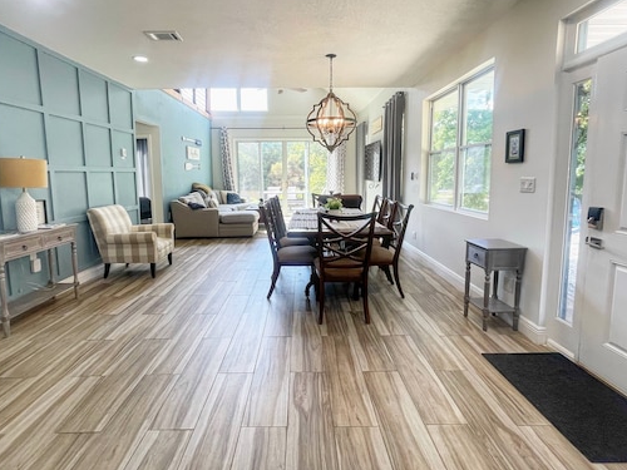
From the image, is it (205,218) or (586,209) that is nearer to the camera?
(586,209)

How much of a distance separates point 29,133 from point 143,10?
1709 mm

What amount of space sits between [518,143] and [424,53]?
1.64 m

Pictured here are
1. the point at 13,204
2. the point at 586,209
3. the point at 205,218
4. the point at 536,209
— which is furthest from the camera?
the point at 205,218

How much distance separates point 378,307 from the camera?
317 cm

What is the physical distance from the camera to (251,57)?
3.55m

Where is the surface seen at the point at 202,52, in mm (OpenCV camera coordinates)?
(-1174, -1940, 3354)

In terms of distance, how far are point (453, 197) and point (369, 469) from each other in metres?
3.16

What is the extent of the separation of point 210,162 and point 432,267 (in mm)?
7130

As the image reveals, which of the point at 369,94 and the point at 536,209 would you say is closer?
the point at 536,209

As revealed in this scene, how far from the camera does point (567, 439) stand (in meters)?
1.64

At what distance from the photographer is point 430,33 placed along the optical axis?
2990 millimetres

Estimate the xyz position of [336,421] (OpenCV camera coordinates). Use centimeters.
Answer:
(11, 93, 173)

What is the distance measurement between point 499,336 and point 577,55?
200 cm

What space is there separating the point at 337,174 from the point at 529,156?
23.3 ft

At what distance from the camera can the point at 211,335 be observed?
8.68 feet

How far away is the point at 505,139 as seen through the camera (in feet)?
8.94

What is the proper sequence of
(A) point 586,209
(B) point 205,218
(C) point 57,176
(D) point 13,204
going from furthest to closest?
1. (B) point 205,218
2. (C) point 57,176
3. (D) point 13,204
4. (A) point 586,209

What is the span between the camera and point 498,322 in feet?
9.34

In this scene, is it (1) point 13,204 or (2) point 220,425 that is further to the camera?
(1) point 13,204

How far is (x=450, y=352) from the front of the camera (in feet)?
7.85

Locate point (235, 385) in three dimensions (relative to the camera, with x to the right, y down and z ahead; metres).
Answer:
(-0.47, 0.89, 2.03)

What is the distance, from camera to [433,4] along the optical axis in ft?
8.03
